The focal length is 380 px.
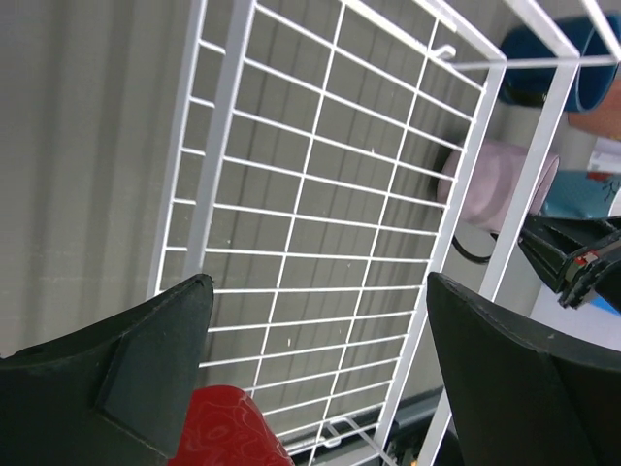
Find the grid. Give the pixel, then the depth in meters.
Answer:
[321, 195], 0.315 meters

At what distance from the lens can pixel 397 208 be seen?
1.234 ft

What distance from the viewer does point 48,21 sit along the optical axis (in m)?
0.180

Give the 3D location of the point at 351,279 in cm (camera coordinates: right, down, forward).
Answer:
(3.5, 4.4, 36.9)

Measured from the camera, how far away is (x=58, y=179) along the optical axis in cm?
20.2

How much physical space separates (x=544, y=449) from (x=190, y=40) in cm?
19.3

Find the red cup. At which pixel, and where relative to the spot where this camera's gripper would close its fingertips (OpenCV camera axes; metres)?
[229,427], offset (-0.052, 0.096, 0.074)

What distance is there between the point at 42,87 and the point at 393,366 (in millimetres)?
433

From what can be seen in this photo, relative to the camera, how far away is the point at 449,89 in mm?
368

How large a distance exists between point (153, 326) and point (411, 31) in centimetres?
31.7

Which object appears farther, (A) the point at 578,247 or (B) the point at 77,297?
(A) the point at 578,247

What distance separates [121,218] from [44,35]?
9.9cm

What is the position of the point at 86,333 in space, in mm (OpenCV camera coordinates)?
(-54, 24, 89)

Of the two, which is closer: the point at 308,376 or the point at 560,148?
the point at 308,376

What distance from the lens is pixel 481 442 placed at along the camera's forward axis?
0.319 feet

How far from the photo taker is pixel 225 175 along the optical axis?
0.849 ft

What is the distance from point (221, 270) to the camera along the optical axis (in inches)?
11.02

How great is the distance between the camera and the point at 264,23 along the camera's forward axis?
0.793 ft

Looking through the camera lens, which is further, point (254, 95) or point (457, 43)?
point (457, 43)
